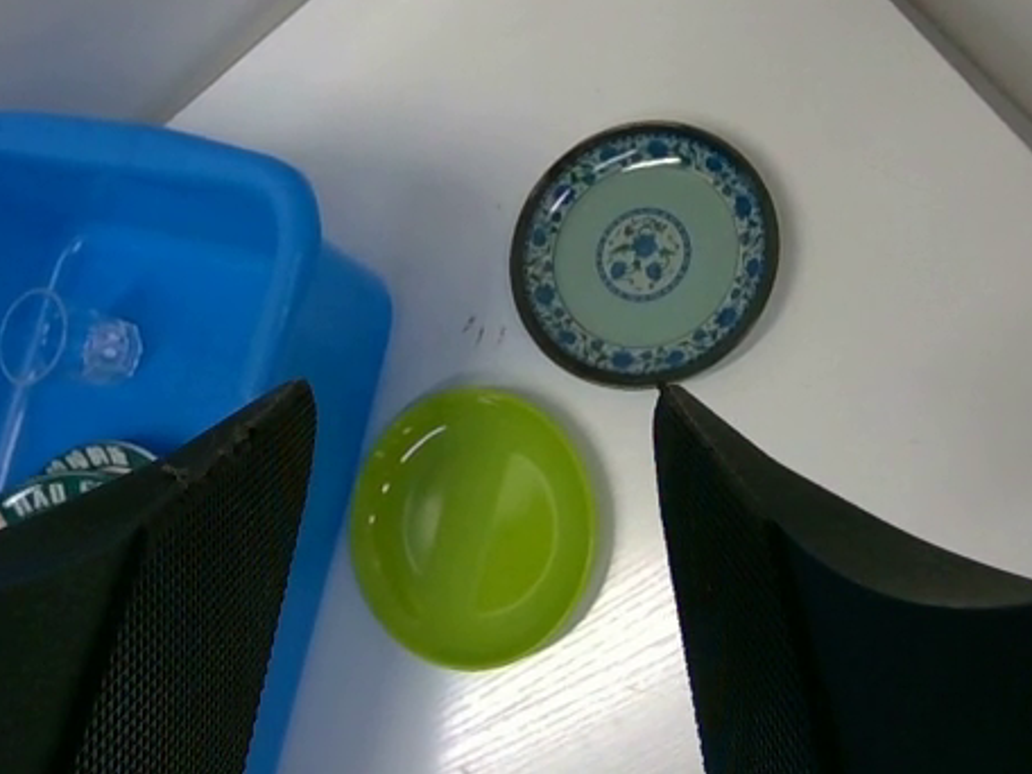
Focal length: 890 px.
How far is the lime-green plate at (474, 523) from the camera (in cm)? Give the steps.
Actual size ≈ 15.2 cm
Opposite edges: (474, 385), (474, 671)
Size in pixels = 671 - 385 = 286 px
Distance = focal length × actual size / size in pixels = 890 × 15.2 / 286 = 47.3 cm
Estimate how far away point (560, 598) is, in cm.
46.3
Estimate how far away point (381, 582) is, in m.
0.50
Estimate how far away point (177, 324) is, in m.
0.62
